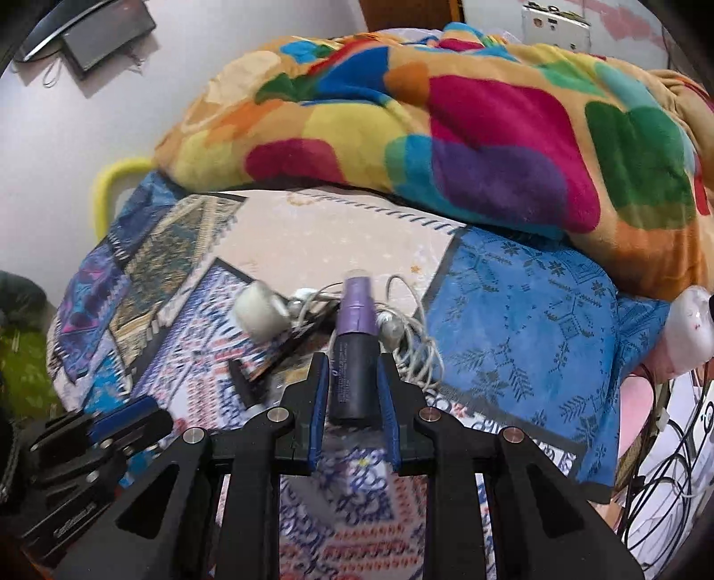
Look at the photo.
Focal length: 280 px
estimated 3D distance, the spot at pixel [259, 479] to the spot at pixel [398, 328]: 0.117 metres
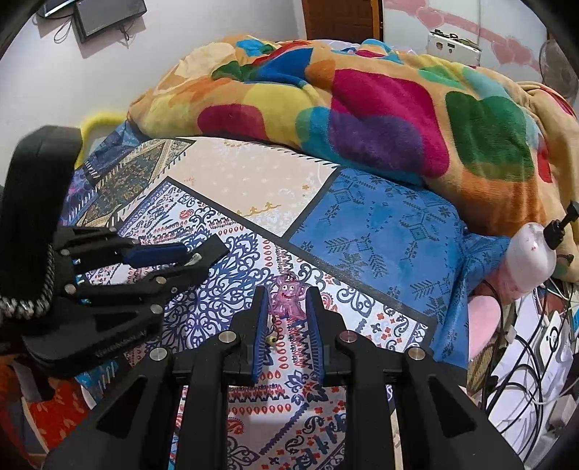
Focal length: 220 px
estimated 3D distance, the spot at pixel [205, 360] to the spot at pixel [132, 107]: 0.761 metres
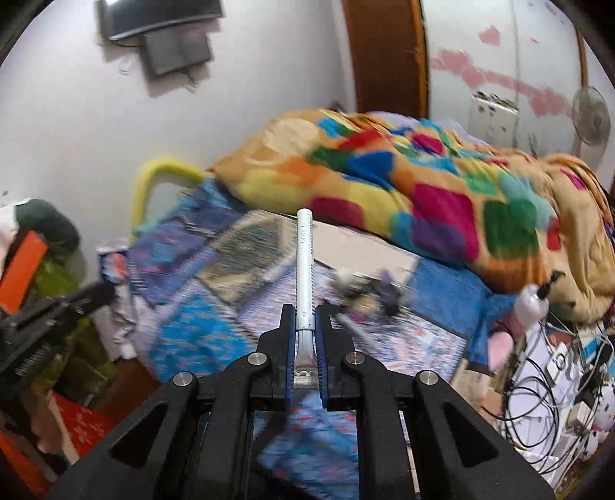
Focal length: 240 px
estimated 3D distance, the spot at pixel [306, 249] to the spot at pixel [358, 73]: 2.933 metres
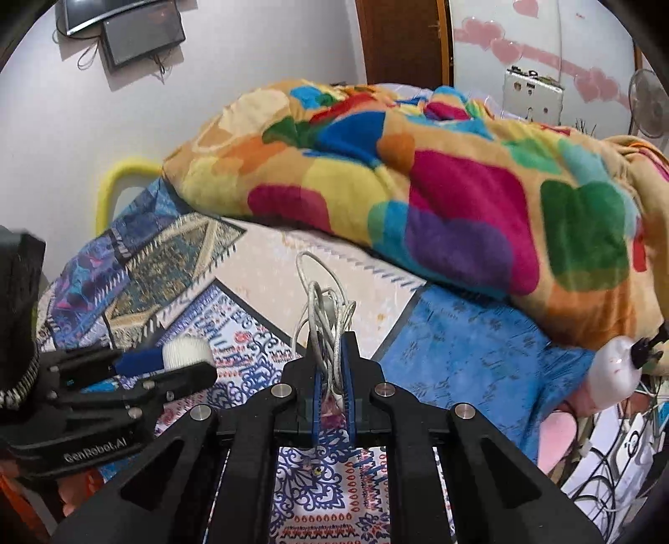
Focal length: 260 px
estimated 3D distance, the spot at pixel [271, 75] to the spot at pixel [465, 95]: 1.345 metres
